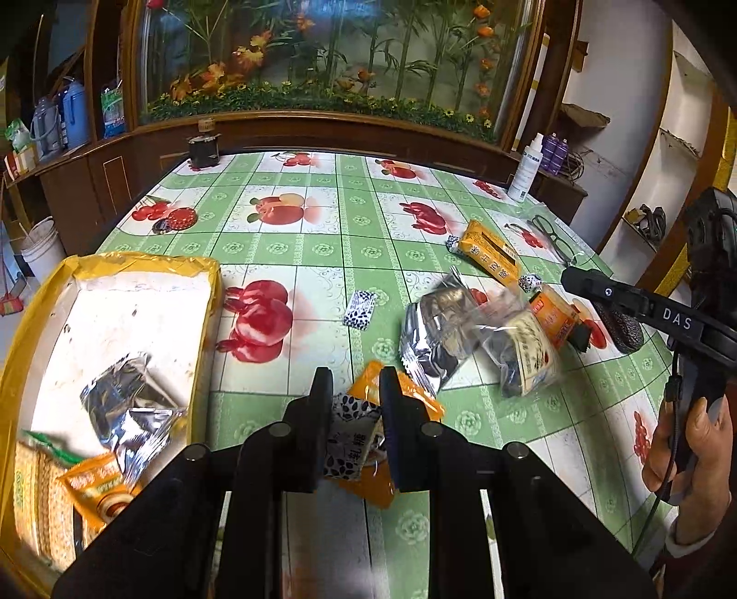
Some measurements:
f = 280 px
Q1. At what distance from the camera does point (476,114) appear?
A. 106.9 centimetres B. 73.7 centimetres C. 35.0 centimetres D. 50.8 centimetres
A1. A.

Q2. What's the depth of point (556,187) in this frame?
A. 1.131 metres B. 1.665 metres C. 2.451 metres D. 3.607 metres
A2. A.

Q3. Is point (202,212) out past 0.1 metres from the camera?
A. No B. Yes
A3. B.

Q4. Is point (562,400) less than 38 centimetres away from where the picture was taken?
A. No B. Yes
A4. B.

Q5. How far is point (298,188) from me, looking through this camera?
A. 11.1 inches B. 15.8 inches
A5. B.

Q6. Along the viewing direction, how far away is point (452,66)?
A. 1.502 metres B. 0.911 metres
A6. B.

